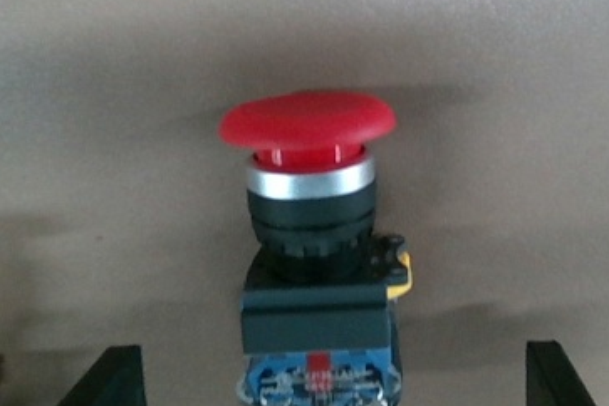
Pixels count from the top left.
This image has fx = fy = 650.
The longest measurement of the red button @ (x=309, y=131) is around 3.8 cm.
